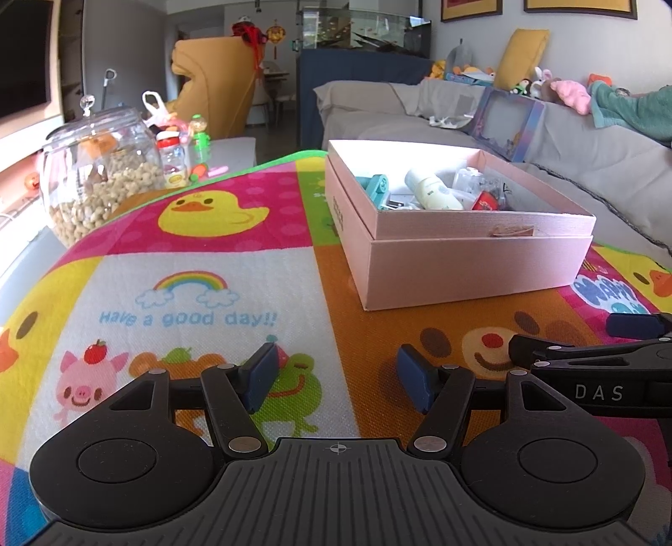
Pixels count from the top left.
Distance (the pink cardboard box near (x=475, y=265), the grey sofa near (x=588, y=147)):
100.8 cm
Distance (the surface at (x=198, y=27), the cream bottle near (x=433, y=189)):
632.9 cm
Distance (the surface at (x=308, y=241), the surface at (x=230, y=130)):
207.0 cm
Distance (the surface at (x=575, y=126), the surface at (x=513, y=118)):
30.0 cm
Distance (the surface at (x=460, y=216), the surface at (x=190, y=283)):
19.1 cm
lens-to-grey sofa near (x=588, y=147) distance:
72.1 cm
